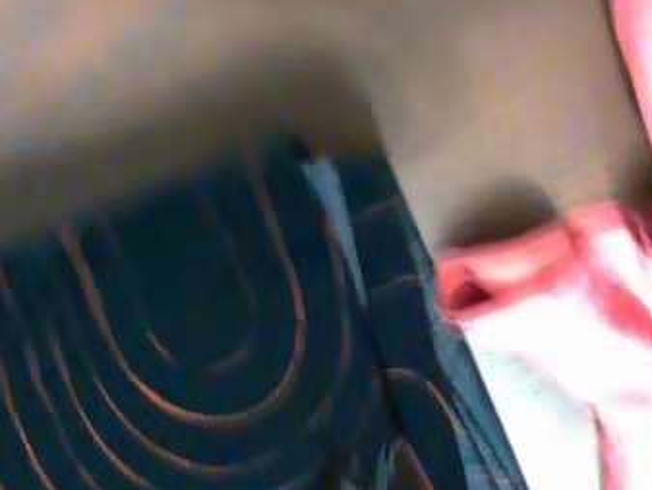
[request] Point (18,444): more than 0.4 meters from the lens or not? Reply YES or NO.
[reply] NO
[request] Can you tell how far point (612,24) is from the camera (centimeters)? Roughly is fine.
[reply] 19
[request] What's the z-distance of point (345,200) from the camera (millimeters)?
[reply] 197
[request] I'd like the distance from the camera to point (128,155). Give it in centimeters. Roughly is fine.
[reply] 19
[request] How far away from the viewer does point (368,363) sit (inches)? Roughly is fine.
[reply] 8
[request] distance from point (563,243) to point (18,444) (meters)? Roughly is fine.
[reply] 0.19
